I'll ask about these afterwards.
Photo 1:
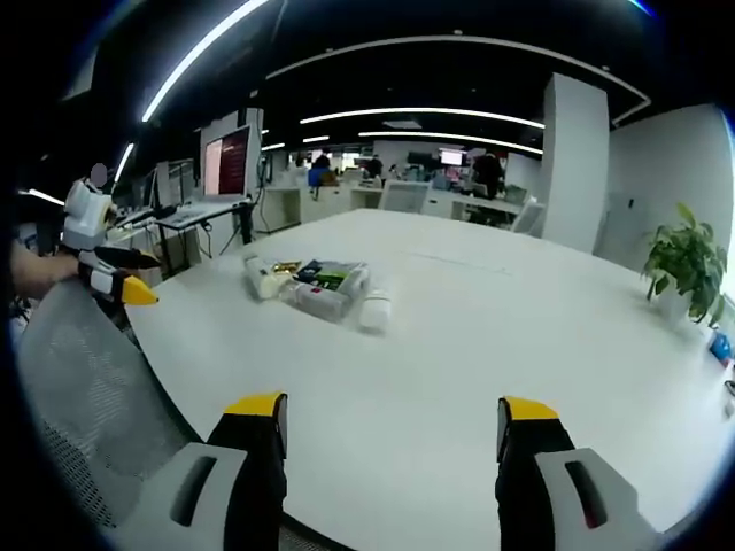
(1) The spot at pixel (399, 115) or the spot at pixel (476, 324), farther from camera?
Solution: the spot at pixel (399, 115)
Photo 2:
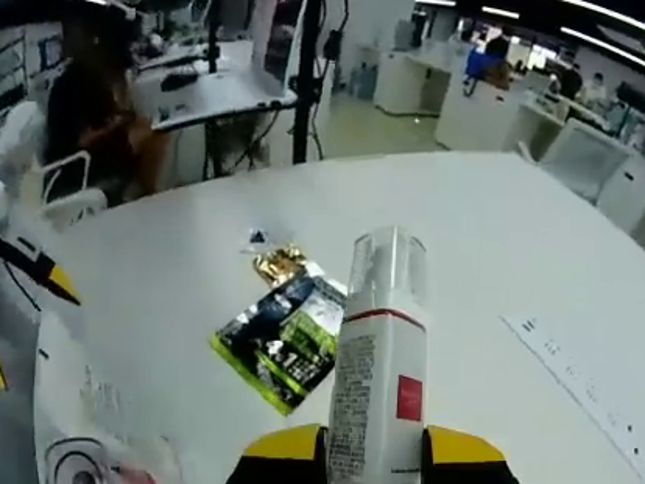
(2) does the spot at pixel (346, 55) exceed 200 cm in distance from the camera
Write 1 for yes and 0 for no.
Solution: 1
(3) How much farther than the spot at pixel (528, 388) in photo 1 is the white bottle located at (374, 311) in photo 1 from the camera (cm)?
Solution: roughly 9.3 cm
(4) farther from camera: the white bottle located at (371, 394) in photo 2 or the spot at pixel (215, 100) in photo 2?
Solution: the spot at pixel (215, 100) in photo 2
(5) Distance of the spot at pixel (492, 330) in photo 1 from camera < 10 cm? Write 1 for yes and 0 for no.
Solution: 0
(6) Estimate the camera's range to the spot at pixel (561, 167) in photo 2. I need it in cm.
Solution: roughly 128.2 cm
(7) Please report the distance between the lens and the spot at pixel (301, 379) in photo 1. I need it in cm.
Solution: roughly 23.6 cm
